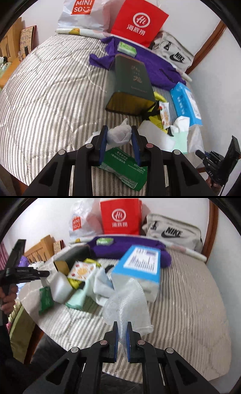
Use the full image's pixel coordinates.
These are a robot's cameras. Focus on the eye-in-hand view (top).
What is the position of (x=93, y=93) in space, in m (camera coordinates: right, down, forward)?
(-0.053, -0.024, 0.185)

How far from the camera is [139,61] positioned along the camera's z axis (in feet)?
0.659

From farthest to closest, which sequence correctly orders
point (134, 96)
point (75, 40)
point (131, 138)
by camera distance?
point (75, 40) → point (134, 96) → point (131, 138)

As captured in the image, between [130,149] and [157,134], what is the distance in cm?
5.7

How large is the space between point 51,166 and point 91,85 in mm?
173

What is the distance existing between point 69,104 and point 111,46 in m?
0.221

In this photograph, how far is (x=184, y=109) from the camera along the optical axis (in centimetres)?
23.4

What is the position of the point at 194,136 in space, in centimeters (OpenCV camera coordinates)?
(29.4, 12.2, 25.2)

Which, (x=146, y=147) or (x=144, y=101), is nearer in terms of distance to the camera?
(x=146, y=147)

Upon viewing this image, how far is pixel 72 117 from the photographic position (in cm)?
14.4

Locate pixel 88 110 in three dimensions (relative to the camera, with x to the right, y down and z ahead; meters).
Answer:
(-0.056, 0.011, 0.162)

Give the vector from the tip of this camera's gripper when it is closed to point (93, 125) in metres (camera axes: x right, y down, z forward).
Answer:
(-0.044, 0.001, 0.022)

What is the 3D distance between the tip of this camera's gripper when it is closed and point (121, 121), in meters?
0.046

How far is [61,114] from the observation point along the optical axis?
0.138 metres

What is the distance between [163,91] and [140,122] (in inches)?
6.74

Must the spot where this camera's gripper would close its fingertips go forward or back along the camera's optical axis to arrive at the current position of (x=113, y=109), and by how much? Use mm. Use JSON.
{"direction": "forward", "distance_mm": 41}

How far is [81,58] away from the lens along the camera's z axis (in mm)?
228

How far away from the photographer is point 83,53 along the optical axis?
241 mm

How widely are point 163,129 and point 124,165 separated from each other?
0.103 metres

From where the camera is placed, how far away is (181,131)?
17.6cm

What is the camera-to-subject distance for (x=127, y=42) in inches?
13.12

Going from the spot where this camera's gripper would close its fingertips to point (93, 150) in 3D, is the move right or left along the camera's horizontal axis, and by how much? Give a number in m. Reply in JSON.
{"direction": "left", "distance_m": 0.022}

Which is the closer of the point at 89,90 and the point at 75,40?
the point at 89,90

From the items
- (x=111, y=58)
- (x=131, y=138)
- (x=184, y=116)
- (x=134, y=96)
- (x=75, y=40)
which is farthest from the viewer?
(x=75, y=40)

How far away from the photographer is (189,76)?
63.8 centimetres

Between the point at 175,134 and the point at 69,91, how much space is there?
0.854 ft

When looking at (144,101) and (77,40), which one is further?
(77,40)
